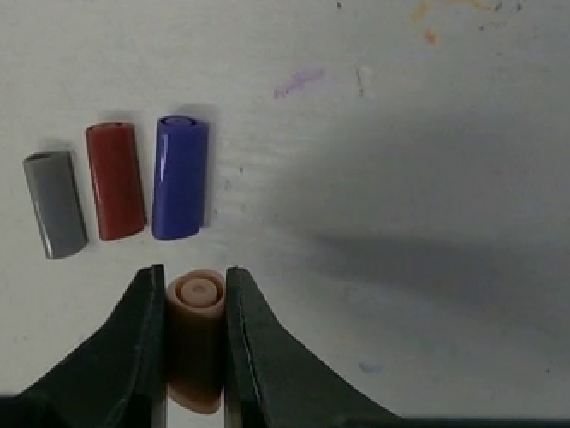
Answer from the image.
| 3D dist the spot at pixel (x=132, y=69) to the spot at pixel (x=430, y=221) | 83 mm |
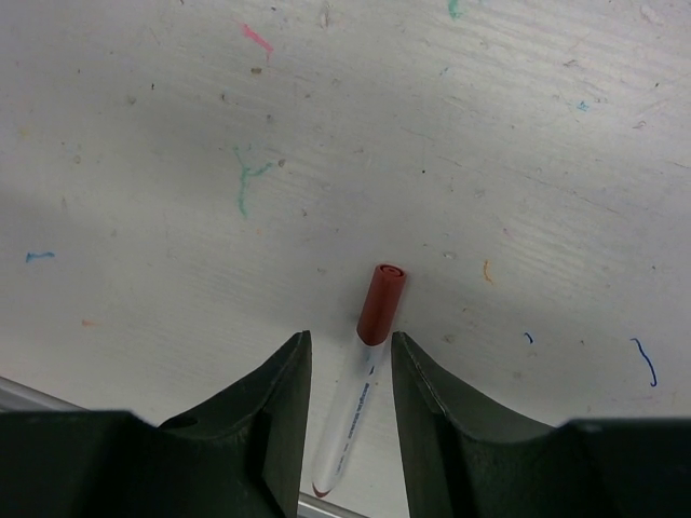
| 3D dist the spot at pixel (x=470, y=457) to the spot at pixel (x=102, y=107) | 173 mm |
